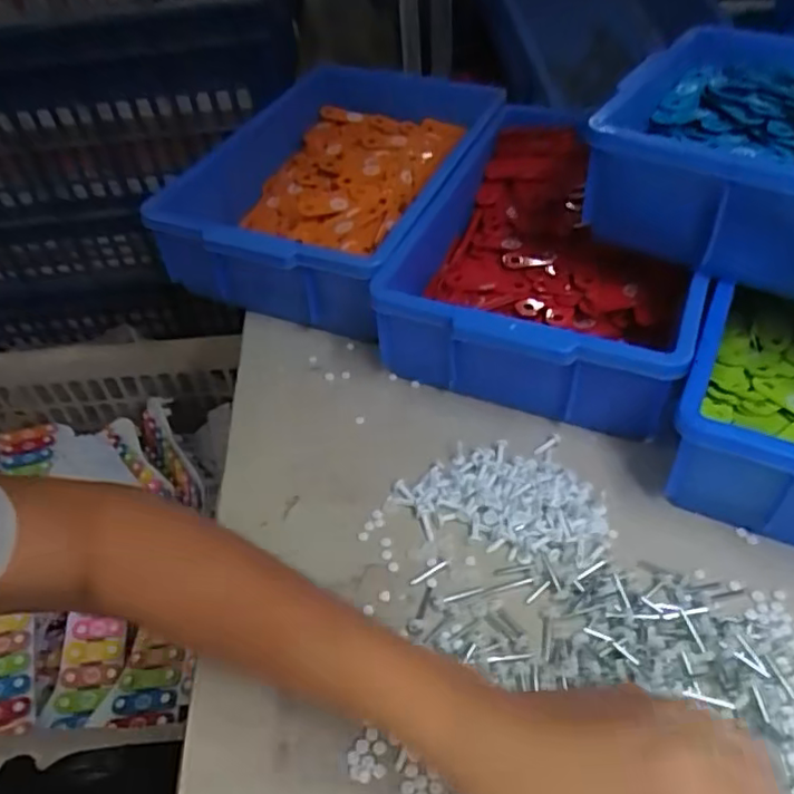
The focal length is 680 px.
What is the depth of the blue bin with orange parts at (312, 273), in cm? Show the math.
Edges: (144, 221), (504, 96)
Actual size ~ 40.2 cm
Size in the image = sqrt((504 - 144)**2 + (221 - 96)**2) = 381 px
Depth = focal length * actual size / size in the image = 680 * 40.2 / 381 = 71.7 cm
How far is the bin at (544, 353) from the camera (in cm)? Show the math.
Edges: (376, 274), (691, 362)
Actual size ~ 29.7 cm
Size in the image = sqrt((691 - 376)**2 + (362 - 274)**2) = 327 px
Depth = focal length * actual size / size in the image = 680 * 29.7 / 327 = 61.8 cm
